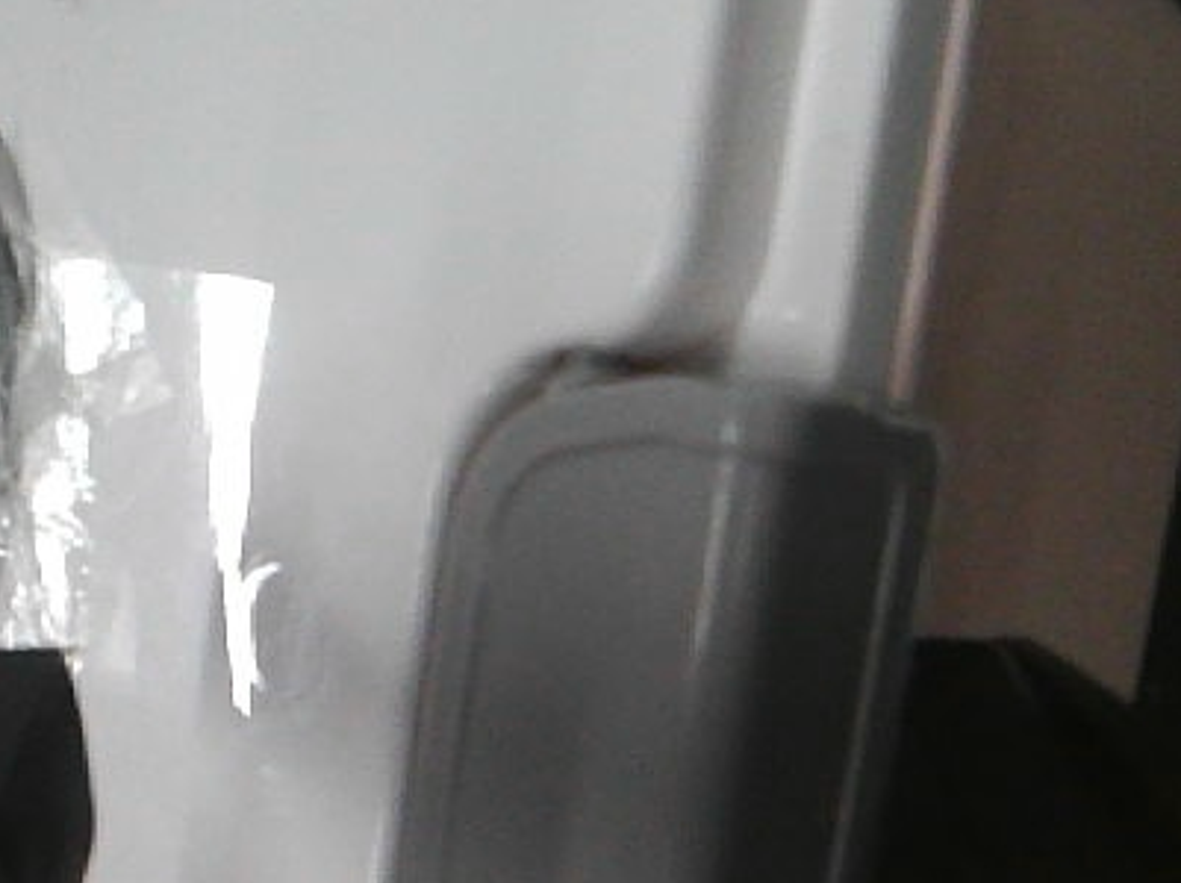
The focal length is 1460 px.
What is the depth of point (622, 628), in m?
0.102
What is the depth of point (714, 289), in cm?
10.3
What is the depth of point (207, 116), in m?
0.144
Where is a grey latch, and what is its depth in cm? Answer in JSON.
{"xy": [678, 722], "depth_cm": 9.9}
